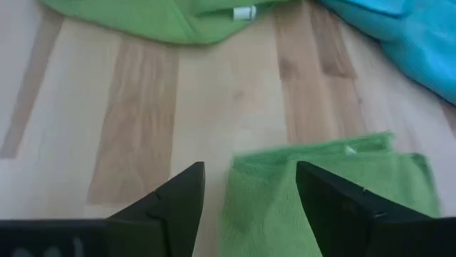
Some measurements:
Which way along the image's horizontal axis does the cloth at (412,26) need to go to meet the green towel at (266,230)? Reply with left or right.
left
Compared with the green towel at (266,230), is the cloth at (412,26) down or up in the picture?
up
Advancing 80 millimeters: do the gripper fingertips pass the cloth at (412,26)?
nope
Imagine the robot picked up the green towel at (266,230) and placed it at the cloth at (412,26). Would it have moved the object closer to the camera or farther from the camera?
farther
